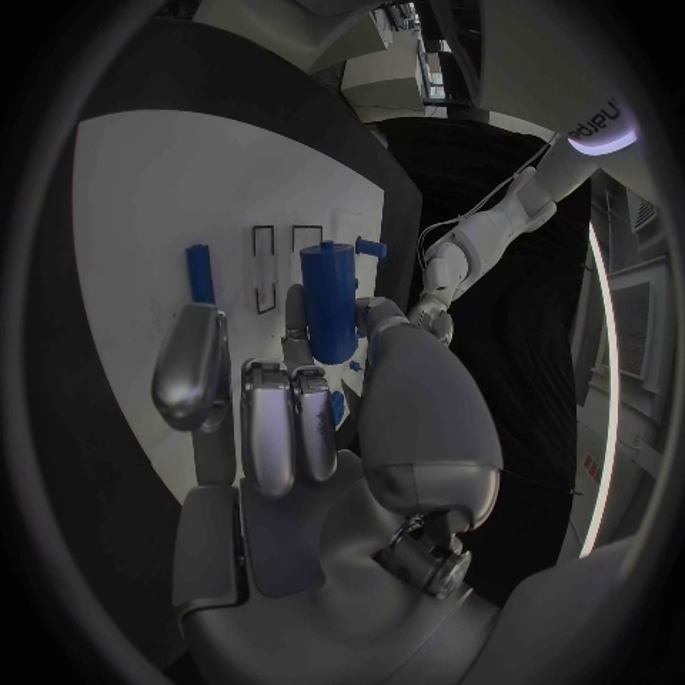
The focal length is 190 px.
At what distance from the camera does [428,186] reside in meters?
1.083

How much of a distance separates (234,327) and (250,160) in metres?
0.107

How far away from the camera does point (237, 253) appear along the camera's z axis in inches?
5.04

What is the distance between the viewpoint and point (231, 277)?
12.9cm

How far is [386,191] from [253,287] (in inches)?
11.92

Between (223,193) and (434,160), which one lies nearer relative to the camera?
(223,193)

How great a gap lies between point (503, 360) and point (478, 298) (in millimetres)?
287

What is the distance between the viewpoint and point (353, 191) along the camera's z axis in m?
0.229

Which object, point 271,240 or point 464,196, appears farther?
point 464,196

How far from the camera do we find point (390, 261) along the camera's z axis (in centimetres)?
41.9

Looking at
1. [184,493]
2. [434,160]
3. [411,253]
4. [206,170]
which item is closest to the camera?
[206,170]

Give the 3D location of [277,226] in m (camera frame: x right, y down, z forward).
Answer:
(-0.048, -0.074, 0.139)

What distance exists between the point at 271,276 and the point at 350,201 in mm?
151

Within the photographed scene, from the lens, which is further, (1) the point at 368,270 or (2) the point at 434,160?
(2) the point at 434,160

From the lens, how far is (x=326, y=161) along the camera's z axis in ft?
0.574

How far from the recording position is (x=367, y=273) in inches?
12.52

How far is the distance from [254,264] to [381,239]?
28.4 centimetres

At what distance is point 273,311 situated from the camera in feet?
0.577

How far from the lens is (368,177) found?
256 millimetres

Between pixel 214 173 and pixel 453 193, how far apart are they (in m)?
1.461

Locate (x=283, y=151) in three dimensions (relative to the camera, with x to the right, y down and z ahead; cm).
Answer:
(-4.7, -13.2, 13.1)

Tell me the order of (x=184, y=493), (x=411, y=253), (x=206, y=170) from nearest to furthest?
(x=206, y=170)
(x=184, y=493)
(x=411, y=253)

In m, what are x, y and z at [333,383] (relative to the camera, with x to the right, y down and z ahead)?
(-0.008, 0.056, 0.320)
